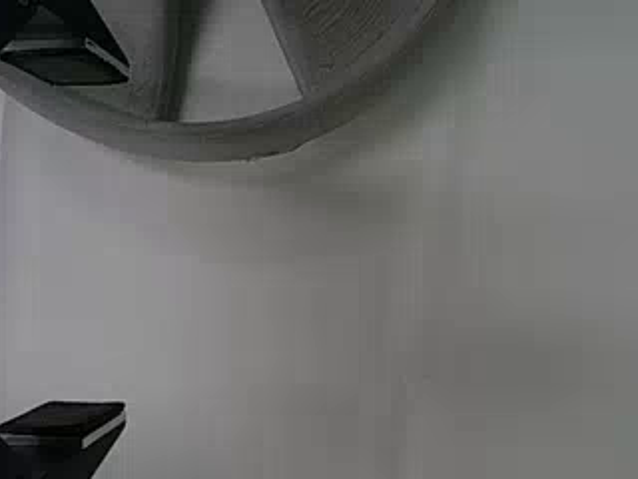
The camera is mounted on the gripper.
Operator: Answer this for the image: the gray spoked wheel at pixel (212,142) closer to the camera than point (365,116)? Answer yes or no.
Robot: yes
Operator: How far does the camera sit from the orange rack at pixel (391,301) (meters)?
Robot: I don't see an orange rack.
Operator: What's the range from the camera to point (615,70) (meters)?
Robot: Close to 0.236 meters.
